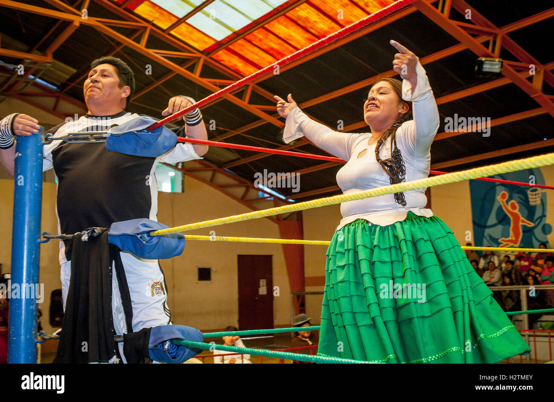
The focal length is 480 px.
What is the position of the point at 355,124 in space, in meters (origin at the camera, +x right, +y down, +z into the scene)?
(1.36, -1.33, 8.41)

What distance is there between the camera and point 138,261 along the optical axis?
1568 millimetres

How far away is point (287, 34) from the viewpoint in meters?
7.14

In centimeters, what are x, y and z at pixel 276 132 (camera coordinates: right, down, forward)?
(-1, -137, 966)

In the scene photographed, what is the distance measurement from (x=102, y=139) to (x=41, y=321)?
29.3 ft

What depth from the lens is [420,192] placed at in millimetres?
1572

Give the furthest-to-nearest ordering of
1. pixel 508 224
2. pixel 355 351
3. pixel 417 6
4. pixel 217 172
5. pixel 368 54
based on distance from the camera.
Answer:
pixel 217 172, pixel 508 224, pixel 368 54, pixel 417 6, pixel 355 351

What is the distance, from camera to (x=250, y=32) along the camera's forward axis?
291 inches

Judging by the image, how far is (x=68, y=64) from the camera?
980 cm

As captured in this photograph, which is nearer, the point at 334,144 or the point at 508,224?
the point at 334,144

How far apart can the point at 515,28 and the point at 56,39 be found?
7759 mm

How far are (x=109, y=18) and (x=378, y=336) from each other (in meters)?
8.28

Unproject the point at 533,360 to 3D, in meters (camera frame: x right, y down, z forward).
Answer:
(3.16, 1.96, 5.97)

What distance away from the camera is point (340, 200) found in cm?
112

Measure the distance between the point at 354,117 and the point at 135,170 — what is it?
7045 millimetres

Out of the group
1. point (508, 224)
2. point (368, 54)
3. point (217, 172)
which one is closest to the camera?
point (368, 54)

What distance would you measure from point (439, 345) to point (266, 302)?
1173 cm

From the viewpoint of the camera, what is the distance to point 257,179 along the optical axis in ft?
39.8

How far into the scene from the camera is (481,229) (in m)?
8.78

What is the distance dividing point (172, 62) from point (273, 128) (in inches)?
91.2

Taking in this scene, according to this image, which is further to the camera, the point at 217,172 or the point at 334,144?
the point at 217,172

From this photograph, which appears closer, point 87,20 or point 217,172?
point 87,20

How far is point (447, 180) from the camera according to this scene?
950 millimetres
